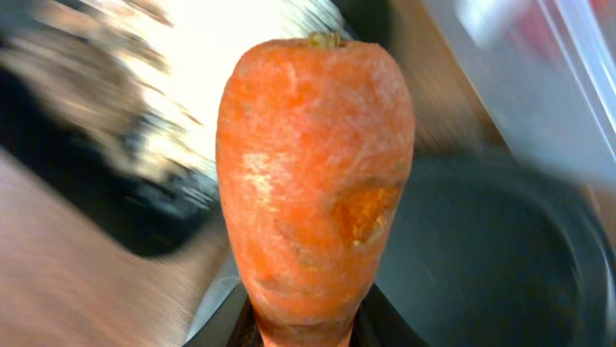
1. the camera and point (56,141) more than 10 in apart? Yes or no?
No.
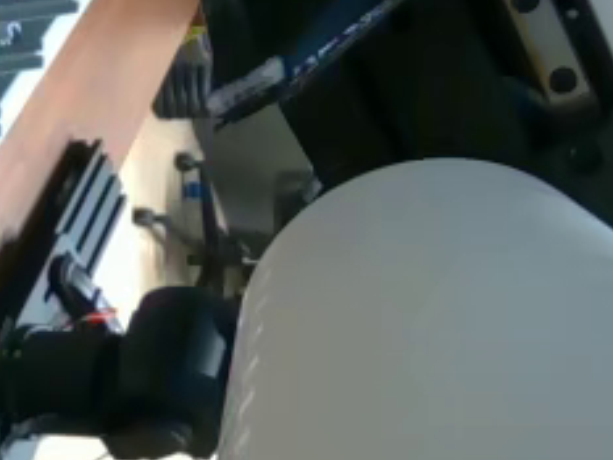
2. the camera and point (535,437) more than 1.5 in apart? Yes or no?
Yes.
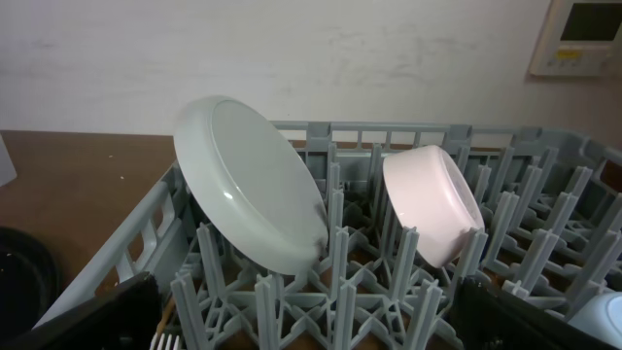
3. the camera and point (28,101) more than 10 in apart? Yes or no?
Yes.
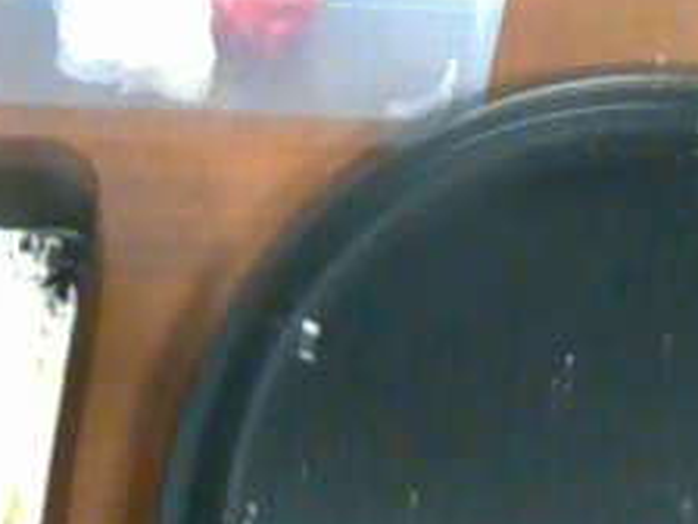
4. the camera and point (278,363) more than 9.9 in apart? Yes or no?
Yes.
